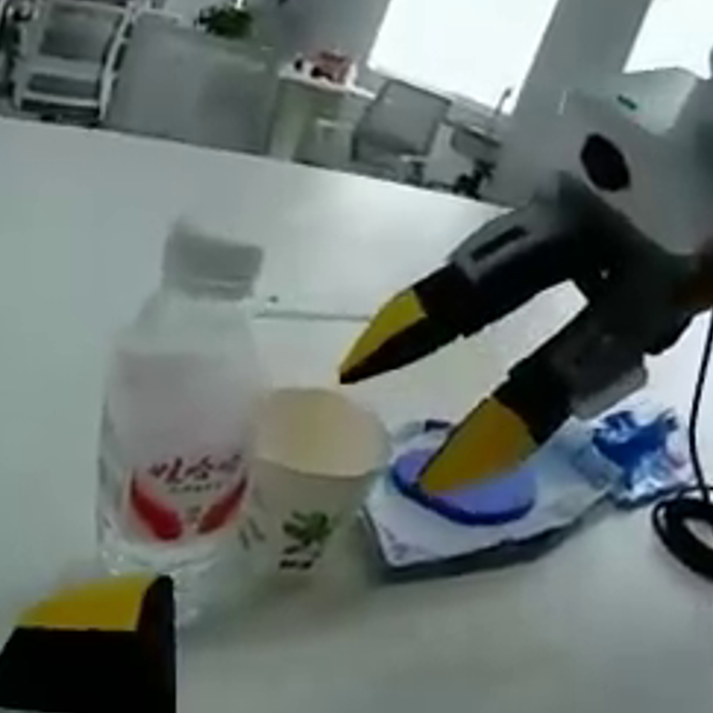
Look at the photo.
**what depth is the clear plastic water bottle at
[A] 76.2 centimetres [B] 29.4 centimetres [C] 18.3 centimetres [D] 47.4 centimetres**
C

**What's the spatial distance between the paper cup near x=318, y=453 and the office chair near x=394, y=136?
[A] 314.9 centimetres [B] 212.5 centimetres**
A

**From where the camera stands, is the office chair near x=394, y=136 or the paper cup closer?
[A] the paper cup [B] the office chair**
A

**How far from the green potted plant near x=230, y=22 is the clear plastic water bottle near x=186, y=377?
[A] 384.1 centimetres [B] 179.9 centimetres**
A

